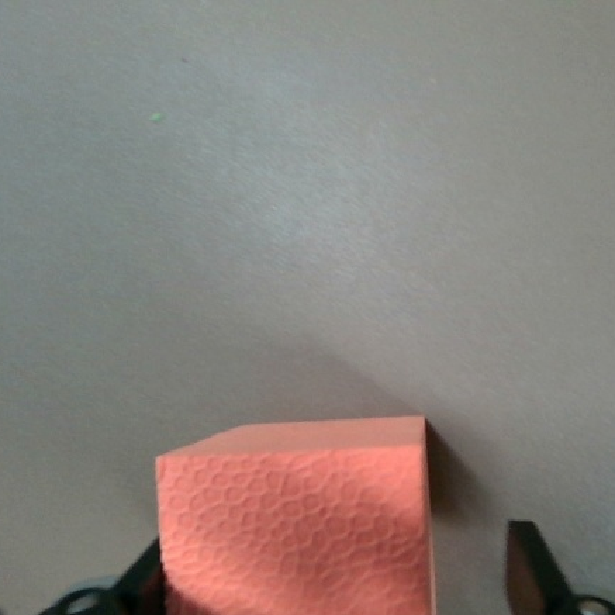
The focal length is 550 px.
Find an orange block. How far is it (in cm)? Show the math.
Pixel: (296, 545)
Opposite edges: (162, 559), (431, 545)
Apparent size = √((431 - 162)² + (559 - 545)²) = 269 px
Physical size ≈ 5.9 cm
Distance = focal length × physical size / apparent size = 550 × 5.9 / 269 = 12.1 cm
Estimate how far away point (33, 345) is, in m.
0.187
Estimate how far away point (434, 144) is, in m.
0.177
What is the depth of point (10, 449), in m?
0.187
